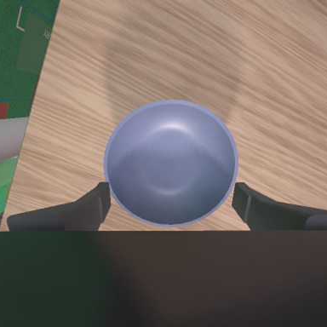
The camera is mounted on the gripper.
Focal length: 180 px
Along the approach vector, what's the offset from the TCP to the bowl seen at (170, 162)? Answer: About 6.9 cm
